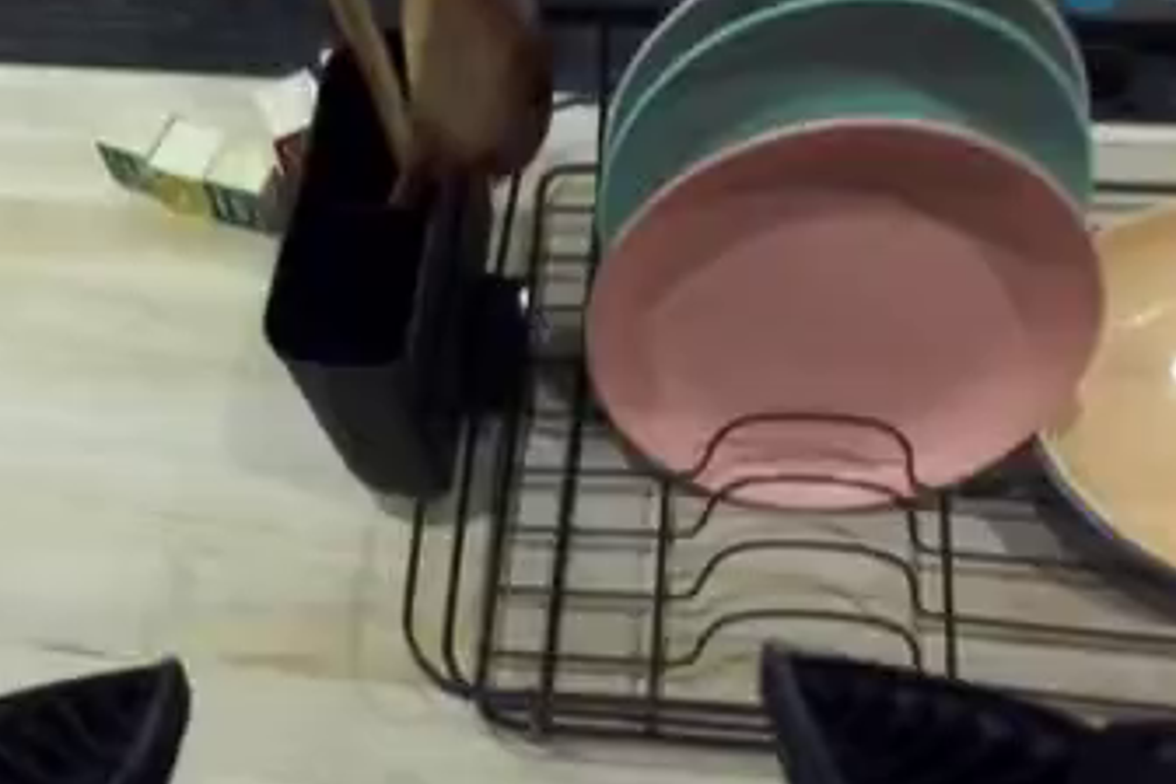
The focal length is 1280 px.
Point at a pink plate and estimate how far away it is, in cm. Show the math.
Position in the image: (848, 285)
Edge pixels: (593, 313), (1100, 313)
Span in pixels = 1100 - 593 = 507 px
Actual span ~ 17.3 cm
Depth = focal length * actual span / span in pixels = 1280 * 17.3 / 507 = 43.7 cm
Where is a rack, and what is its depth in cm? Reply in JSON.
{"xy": [600, 582], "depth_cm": 51.9}
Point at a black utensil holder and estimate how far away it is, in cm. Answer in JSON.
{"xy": [365, 320], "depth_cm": 50.4}
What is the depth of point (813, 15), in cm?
42.4
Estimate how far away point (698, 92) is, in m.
0.454
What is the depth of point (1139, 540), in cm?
45.1
